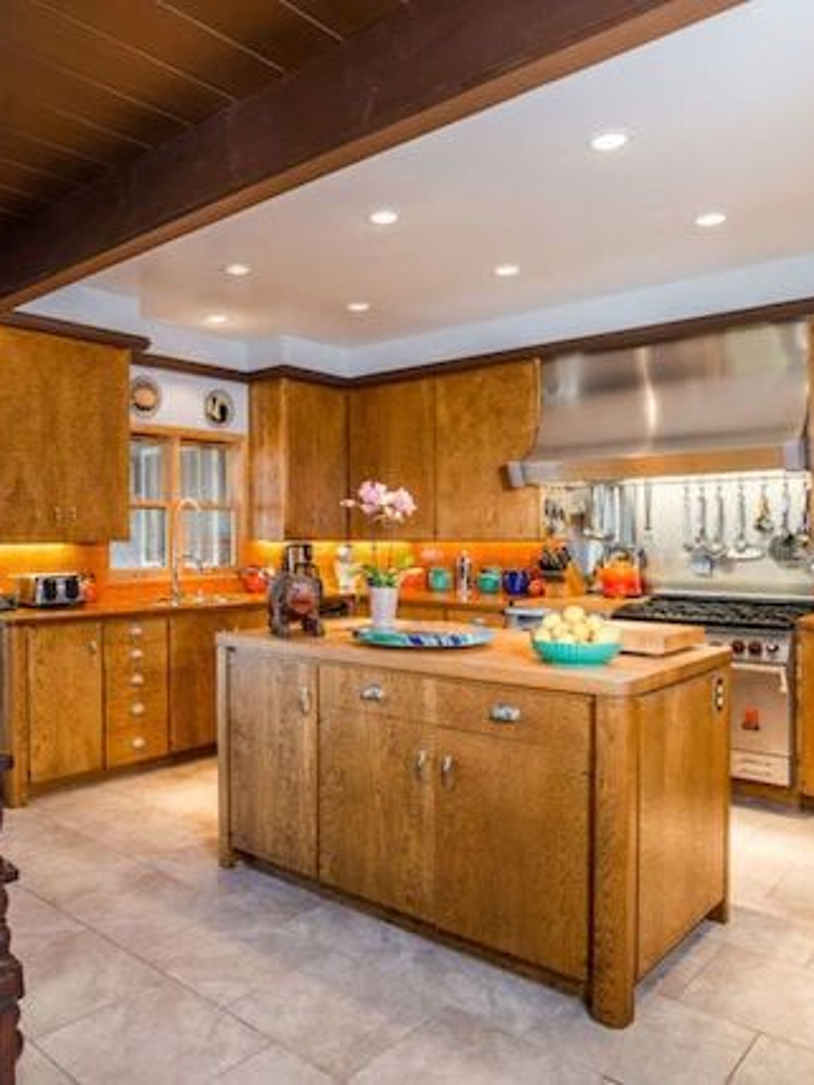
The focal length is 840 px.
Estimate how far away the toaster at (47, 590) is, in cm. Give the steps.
Edge pixels: (16, 591), (85, 589)
True size ≈ 38.8 cm
Apparent size = sqrt((85 - 16)^2 + (591 - 589)^2) = 69 px
Depth = focal length * true size / apparent size = 840 * 38.8 / 69 = 472.3 cm
